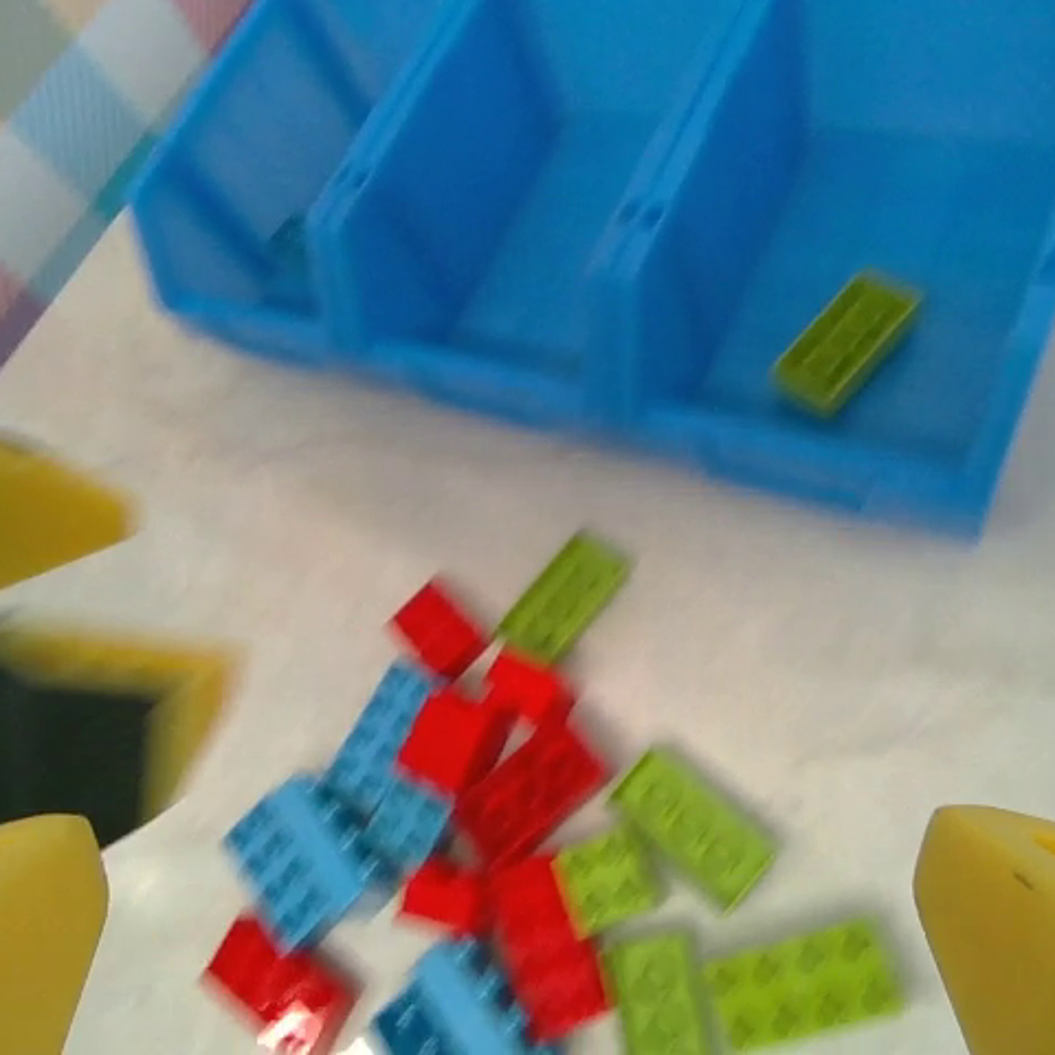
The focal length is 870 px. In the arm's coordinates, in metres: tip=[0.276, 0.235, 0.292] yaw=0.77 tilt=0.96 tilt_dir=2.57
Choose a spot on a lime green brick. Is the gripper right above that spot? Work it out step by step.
Lime green brick: pixel (827, 979)
Going straight down, the gripper lands at: (732, 932)
Offset right in the image ≈ 0.032 m
Offset up in the image ≈ -0.016 m
Image right, in the arm's axes = (cos(yaw), sin(yaw)) = (cos(0.77), sin(0.77)) = (0.718, 0.696)
Image up, in the arm's axes = (-sin(yaw), cos(yaw)) = (-0.696, 0.718)
Move = offset right × image right + offset up × image up = 0.032 × (0.718, 0.696) + (-0.016) × (-0.696, 0.718) = (0.034, 0.011) m
Goal = tip + move = (0.276, 0.235) + (0.034, 0.011) = (0.310, 0.246) m
Distance to move = √(0.034² + 0.011²) = 0.036 m
Lined up (within 0.02 m)? 0.036 ≥ 0.02, so no
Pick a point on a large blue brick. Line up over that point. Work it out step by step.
Large blue brick: pixel (359, 774)
Going straight down, the gripper lands at: (732, 932)
Offset right in the image ≈ -0.156 m
Offset up in the image ≈ 0.068 m
Image right, in the arm's axes = (cos(yaw), sin(yaw)) = (cos(0.77), sin(0.77)) = (0.718, 0.696)
Image up, in the arm's axes = (-sin(yaw), cos(yaw)) = (-0.696, 0.718)
Move = offset right × image right + offset up × image up = -0.156 × (0.718, 0.696) + 0.068 × (-0.696, 0.718) = (-0.159, -0.060) m
Goal = tip + move = (0.276, 0.235) + (-0.159, -0.060) = (0.117, 0.175) m
Distance to move = √((-0.159)² + (-0.060)²) = 0.170 m
Already lined up (within 0.02 m)? 0.170 ≥ 0.02, so no
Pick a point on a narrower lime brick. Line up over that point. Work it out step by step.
Narrower lime brick: pixel (715, 845)
Going straight down, the gripper lands at: (732, 932)
Offset right in the image ≈ -0.002 m
Offset up in the image ≈ 0.031 m
Image right, in the arm's axes = (cos(yaw), sin(yaw)) = (cos(0.77), sin(0.77)) = (0.718, 0.696)
Image up, in the arm's axes = (-sin(yaw), cos(yaw)) = (-0.696, 0.718)
Move = offset right × image right + offset up × image up = -0.002 × (0.718, 0.696) + 0.031 × (-0.696, 0.718) = (-0.023, 0.021) m
Goal = tip + move = (0.276, 0.235) + (-0.023, 0.021) = (0.253, 0.256) m
Distance to move = √((-0.023)² + 0.021²) = 0.031 m
Already lined up (within 0.02 m)? 0.031 ≥ 0.02, so no
